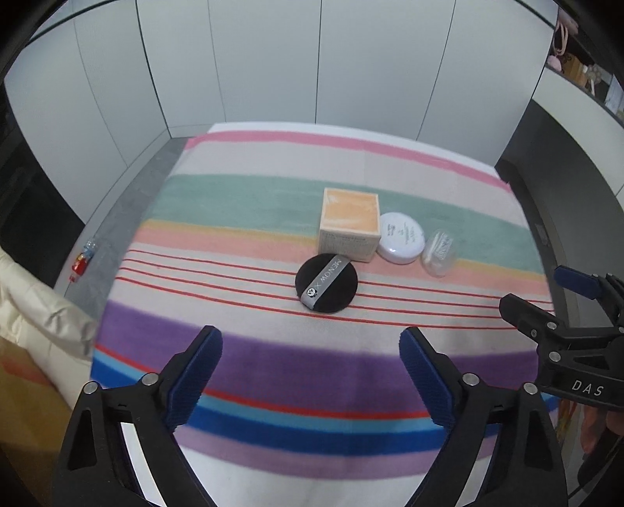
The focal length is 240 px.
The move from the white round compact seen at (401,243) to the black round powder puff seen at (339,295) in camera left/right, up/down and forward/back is 2.5 in to the left, 1.8 in down and 0.9 in back.
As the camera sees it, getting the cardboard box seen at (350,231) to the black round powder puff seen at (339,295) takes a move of 0.3 in to the left, 2.0 in down and 0.2 in forward.
